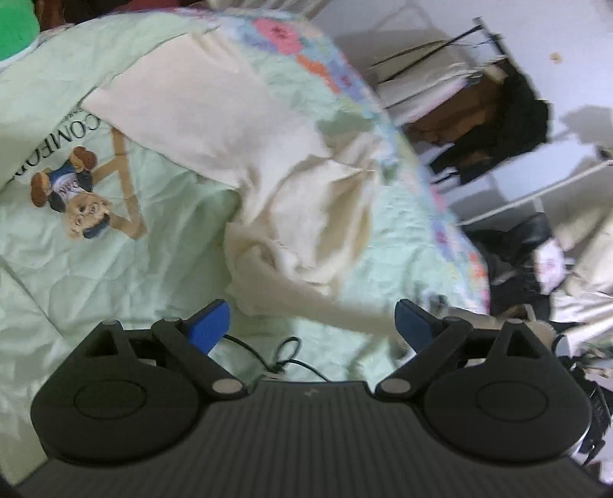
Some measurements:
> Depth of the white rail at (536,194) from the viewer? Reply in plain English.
In camera coordinates, the white rail at (536,194) has a depth of 120.3 centimeters.
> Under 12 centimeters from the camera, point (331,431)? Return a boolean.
true
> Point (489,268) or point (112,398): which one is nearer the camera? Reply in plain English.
Comparing point (489,268) and point (112,398), the smaller distance from the camera belongs to point (112,398).
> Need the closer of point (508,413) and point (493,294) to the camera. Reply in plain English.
Weighing point (508,413) against point (493,294) for camera distance, the nearer is point (508,413).
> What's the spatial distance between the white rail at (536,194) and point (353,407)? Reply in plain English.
As the crow flies, the white rail at (536,194) to point (353,407) is 171.6 centimeters.
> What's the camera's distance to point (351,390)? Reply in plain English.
In camera coordinates, point (351,390) has a depth of 6.2 centimeters.
